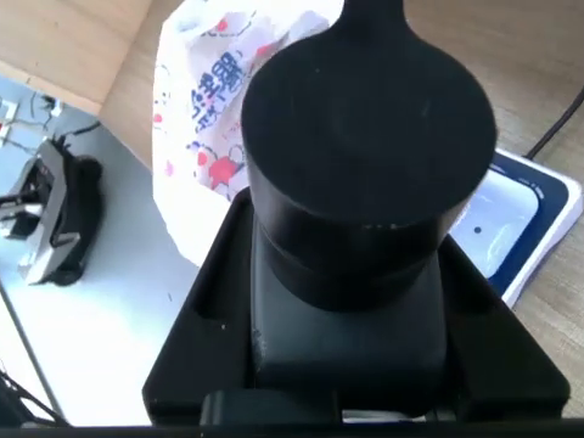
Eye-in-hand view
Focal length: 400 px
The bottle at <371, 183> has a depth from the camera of 4.6 cm.
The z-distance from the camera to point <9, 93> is 266.4 cm.
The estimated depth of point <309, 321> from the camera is 7.0 cm.
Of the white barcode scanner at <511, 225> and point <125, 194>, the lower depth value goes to the white barcode scanner at <511, 225>.
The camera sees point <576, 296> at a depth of 27.6 cm.
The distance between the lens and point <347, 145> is 4.8 cm.
